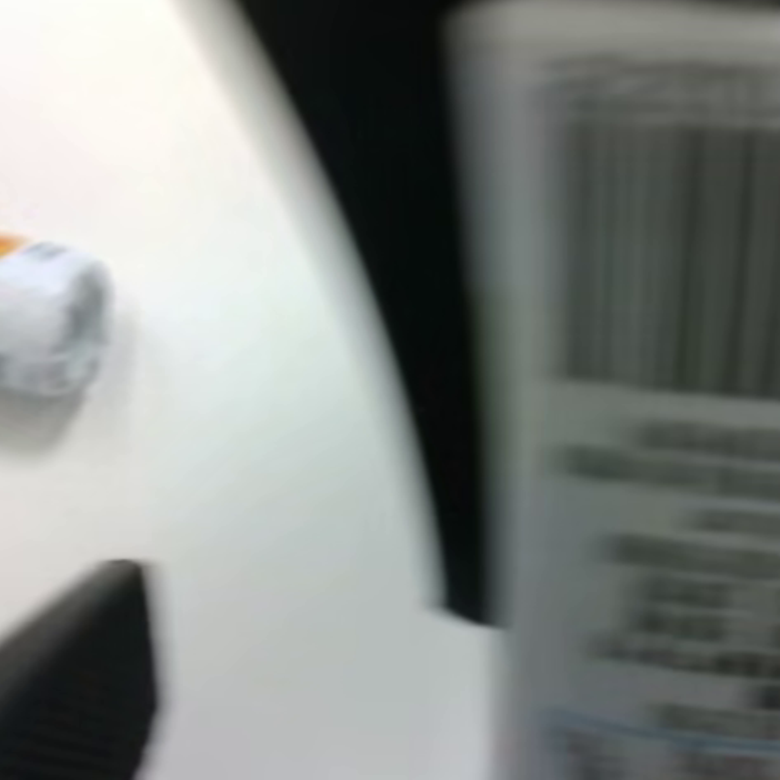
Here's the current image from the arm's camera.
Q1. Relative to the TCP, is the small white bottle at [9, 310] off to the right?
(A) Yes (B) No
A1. (B) No

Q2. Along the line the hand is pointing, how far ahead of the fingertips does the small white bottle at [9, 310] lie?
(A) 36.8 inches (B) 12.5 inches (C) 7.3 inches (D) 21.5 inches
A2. (C) 7.3 inches

